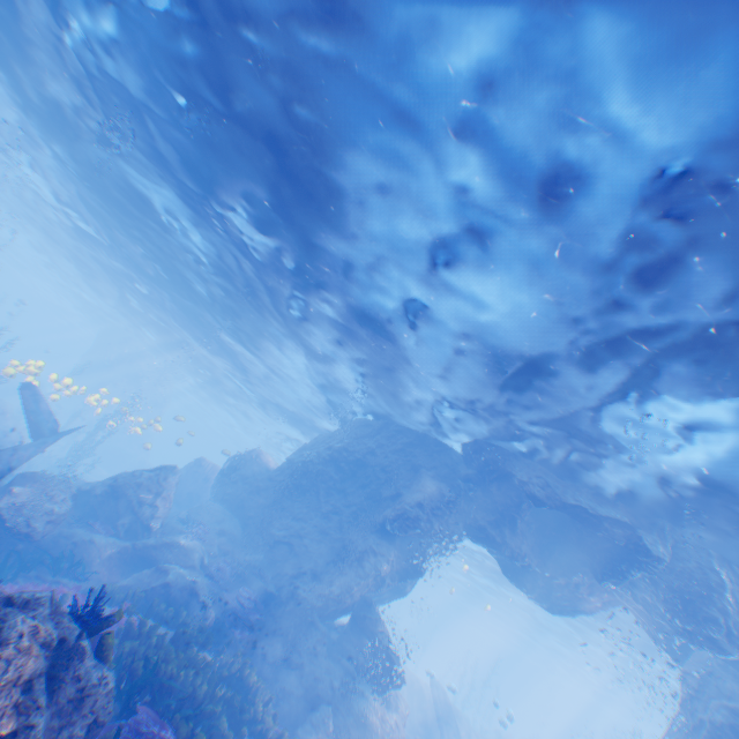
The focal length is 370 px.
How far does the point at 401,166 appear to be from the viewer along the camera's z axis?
26.3ft

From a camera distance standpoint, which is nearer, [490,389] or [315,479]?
[490,389]

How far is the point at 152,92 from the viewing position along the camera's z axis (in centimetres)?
1059

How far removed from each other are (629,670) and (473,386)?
36.4 m

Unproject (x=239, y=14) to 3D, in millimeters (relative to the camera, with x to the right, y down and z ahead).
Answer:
(-2627, -7181, 7473)

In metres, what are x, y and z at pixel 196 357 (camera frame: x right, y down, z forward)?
(-15.52, -1.09, 33.22)

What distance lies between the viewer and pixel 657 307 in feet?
23.8

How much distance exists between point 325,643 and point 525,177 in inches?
677

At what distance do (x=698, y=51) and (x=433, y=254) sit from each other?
5461mm

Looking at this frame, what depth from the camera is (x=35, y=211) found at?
87.7ft

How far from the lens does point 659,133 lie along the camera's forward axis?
536 centimetres

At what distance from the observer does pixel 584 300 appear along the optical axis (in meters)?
8.00

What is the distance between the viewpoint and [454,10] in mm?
5598

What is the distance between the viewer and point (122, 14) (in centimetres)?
909

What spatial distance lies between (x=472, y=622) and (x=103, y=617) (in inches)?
3614

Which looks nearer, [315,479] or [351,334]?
[351,334]

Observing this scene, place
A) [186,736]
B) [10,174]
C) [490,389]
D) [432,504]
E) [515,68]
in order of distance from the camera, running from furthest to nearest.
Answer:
[10,174] → [432,504] → [490,389] → [186,736] → [515,68]

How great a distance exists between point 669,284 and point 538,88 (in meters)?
4.18

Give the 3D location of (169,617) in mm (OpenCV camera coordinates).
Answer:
(-6396, 7908, 11797)

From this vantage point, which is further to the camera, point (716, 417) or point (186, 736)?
point (716, 417)

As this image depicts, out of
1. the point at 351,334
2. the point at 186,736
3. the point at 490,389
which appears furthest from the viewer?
the point at 351,334

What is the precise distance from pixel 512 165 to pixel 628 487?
36.4 feet

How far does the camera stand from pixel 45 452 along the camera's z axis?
1206 inches
